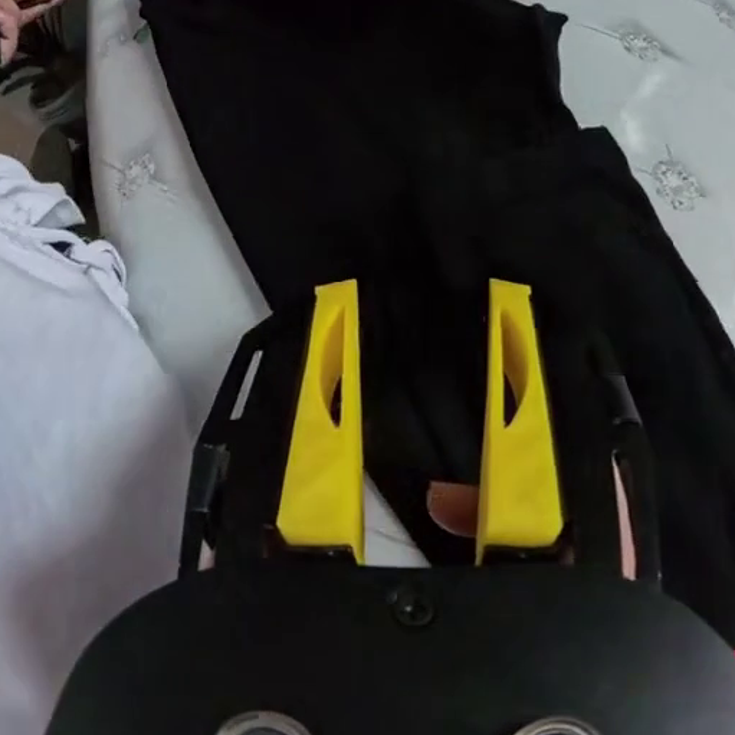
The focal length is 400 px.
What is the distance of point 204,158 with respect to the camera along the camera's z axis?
0.730ft

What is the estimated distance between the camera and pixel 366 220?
20.1 cm

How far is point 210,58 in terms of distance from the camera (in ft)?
0.753

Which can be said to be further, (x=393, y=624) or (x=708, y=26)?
(x=708, y=26)

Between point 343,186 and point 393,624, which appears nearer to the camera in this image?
point 393,624

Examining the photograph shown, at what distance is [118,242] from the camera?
0.806 ft

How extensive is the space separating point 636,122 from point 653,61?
0.247 ft

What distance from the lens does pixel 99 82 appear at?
28.5 cm

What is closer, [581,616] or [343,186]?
[581,616]

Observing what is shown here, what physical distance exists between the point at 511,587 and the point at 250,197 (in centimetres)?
22.7

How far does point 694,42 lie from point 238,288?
1.331 feet

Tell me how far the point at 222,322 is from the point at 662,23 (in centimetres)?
41.3

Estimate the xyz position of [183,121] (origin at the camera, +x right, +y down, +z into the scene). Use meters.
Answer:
(-0.133, -0.164, 0.230)

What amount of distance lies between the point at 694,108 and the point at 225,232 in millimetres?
338

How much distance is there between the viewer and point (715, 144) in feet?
0.596

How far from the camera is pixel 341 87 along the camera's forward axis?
0.212 metres

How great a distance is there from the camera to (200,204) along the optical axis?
0.235 meters

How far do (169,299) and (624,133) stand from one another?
310 mm

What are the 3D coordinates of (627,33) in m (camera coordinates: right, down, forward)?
(0.202, -0.251, 0.198)

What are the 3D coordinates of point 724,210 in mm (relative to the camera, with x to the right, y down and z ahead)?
(228, -90, 179)

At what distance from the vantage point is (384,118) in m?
0.204
